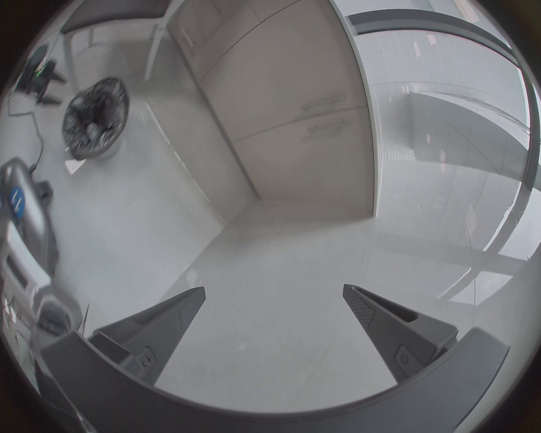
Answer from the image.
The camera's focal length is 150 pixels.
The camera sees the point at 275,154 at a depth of 61.0 cm.
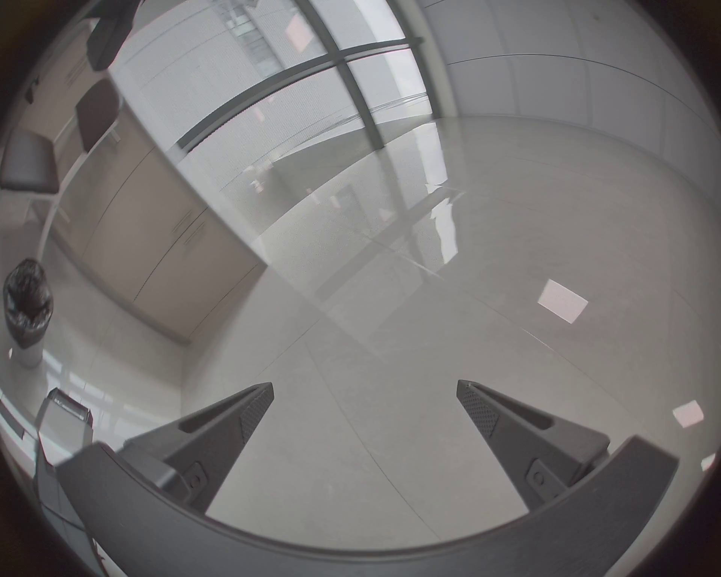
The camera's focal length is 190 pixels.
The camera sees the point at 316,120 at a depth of 111.1 cm.
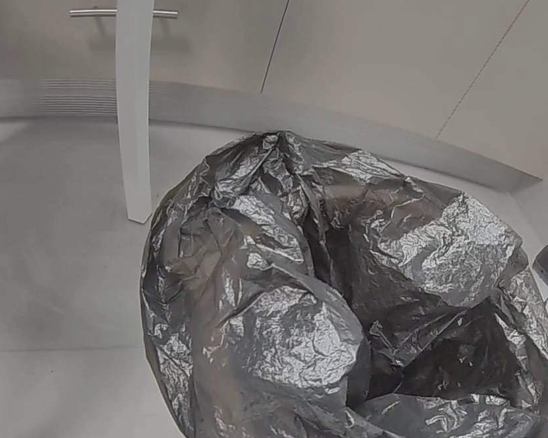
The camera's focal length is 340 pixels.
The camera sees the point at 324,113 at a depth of 69.3 cm.
